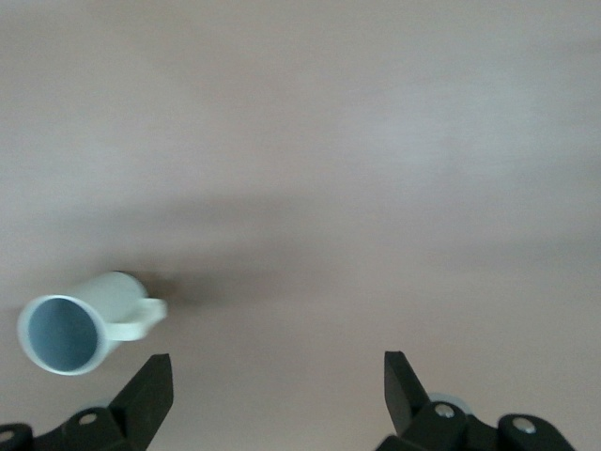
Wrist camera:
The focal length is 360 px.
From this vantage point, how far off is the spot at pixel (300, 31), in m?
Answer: Around 0.378 metres.
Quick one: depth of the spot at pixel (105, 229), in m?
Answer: Around 0.424 metres.
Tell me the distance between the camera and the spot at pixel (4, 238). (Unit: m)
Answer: Around 0.432 metres.
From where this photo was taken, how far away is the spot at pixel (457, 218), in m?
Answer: Around 0.401 metres.
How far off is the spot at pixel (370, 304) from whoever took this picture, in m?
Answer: Around 0.423 metres.
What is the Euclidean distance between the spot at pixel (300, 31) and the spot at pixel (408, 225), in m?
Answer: Around 0.236 metres.
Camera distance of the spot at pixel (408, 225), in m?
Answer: Around 0.405 metres.
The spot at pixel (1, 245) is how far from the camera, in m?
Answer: Around 0.434 metres.
